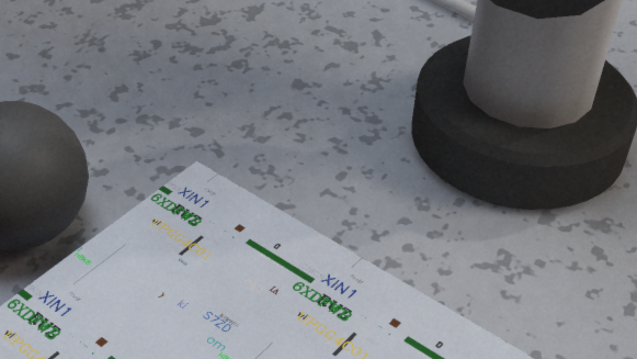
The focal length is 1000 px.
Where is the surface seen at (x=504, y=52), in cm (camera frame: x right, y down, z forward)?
(8.4, -5.7, 45.5)

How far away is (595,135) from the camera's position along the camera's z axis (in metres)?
0.47

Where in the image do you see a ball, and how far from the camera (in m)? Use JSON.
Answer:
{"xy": [11, 175], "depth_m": 0.407}

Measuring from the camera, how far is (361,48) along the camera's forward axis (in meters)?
0.58

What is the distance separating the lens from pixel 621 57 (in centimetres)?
58.1

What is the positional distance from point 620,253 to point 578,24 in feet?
0.35

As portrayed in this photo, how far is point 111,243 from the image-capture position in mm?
385

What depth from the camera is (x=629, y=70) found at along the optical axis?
0.57 m

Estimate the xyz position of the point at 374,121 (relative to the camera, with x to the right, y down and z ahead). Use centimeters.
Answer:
(2.9, -3.1, 53.0)

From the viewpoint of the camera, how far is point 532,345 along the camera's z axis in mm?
424

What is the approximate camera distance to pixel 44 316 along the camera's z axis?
357 millimetres

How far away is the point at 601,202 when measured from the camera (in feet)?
1.61

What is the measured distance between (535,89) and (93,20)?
0.27 metres
